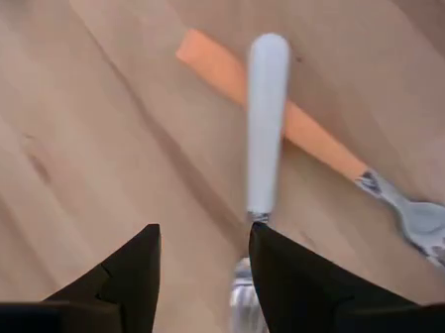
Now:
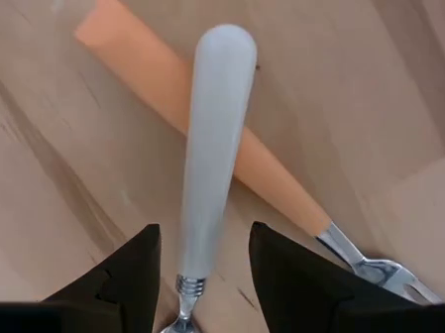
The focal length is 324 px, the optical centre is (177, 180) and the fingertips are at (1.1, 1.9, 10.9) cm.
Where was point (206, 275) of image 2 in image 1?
[270, 210]
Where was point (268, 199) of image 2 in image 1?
[317, 155]
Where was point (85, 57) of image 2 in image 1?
[183, 69]
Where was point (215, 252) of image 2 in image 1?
[274, 192]
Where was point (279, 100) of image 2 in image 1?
[322, 82]
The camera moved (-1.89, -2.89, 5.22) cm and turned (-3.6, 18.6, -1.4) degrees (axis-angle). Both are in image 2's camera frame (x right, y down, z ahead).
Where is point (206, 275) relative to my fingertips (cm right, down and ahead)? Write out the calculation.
Same point in image 1: (270, 210)
Lens distortion: small
Without the rotation = (270, 210) rotated by (3.6, -18.6, 1.4) degrees = (162, 190)
Parallax in y = 190 - 275 = -85 px
Pixels from centre = 190 - 180 = 10 px
Depth = (focal length * move down - pixels from centre * move ahead) / parallax = (324 * (-2.89) - 10 * 5.22) / (-85) = (-936.36 - 52.2) / (-85) = -988.56 / (-85) = 11.6 cm
Right of the camera = (x - centre x) * depth / focal length = (206 - 177) * 11.6 / 324 = 1.0 cm
Down from the camera = (y - centre y) * depth / focal length = (275 - 180) * 11.6 / 324 = 3.4 cm
From the fingertips = (right, down, depth) - fingertips = (1.0, 3.4, 11.6) - (1.1, 1.9, 10.9) = (-0.1, 1.5, 0.7) cm
Would the fingertips close on that exact spot? maybe
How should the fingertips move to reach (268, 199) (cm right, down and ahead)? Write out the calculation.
Same point in image 1: (317, 155)
Lens distortion: small
Without the rotation = (317, 155) rotated by (3.6, -18.6, 1.4) degrees = (205, 139)
Parallax in x = 205 - 268 = -63 px
Pixels from centre = 205 - 177 = 28 px
Depth = (focal length * move right - pixels from centre * move ahead) / parallax = (324 * (-1.89) - 28 * 5.22) / (-63) = (-612.36 - 146.16) / (-63) = -758.52 / (-63) = 12.0 cm
Right of the camera = (x - centre x) * depth / focal length = (268 - 177) * 12.0 / 324 = 3.4 cm
Down from the camera = (y - centre y) * depth / focal length = (199 - 180) * 12.0 / 324 = 0.7 cm
From the fingertips = (right, down, depth) - fingertips = (3.4, 0.7, 12.0) - (1.1, 1.9, 10.9) = (2.3, -1.2, 1.1) cm
Would the fingertips close on that exact spot? maybe
